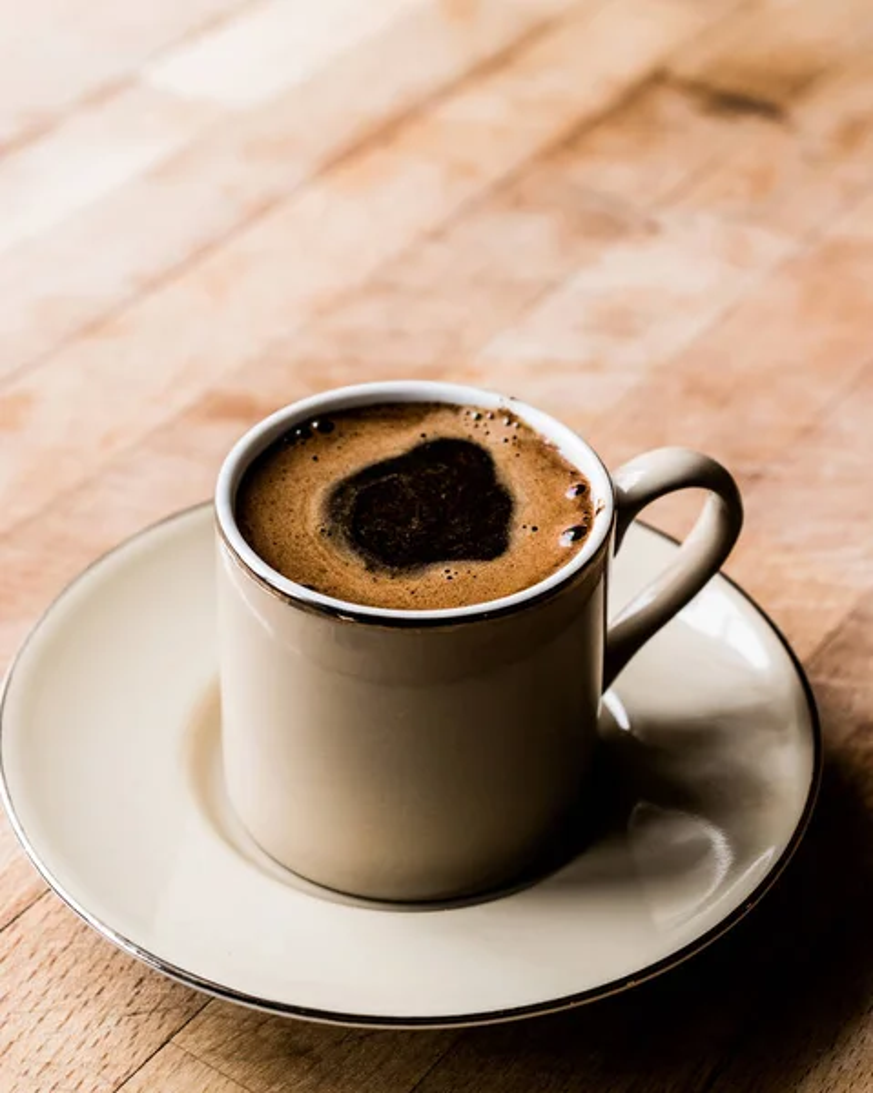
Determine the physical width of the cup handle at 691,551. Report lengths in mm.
18mm

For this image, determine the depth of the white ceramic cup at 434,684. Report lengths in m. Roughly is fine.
0.35m

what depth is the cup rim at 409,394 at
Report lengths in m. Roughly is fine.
0.40m

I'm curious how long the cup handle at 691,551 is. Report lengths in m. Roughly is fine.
0.04m

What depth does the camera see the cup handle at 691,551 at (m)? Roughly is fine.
0.39m

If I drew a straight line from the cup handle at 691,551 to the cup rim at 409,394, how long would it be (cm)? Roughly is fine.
5cm

